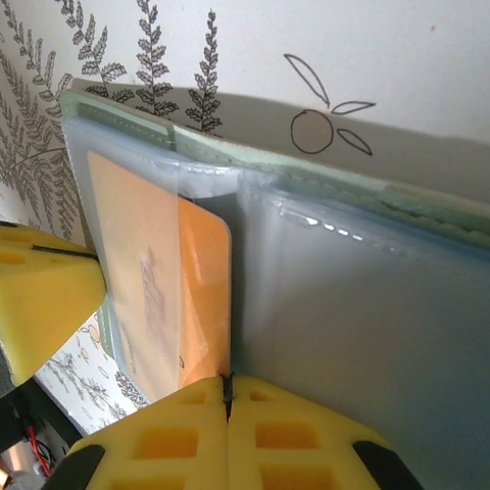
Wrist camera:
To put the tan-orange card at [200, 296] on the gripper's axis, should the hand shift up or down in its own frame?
up

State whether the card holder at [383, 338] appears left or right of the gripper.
right

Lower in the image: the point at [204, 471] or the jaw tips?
the point at [204, 471]

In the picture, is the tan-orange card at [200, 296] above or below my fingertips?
above

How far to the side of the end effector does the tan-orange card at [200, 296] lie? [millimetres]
6 to the left

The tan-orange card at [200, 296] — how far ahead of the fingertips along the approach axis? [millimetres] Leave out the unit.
8

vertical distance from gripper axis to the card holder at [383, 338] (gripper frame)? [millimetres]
29 up

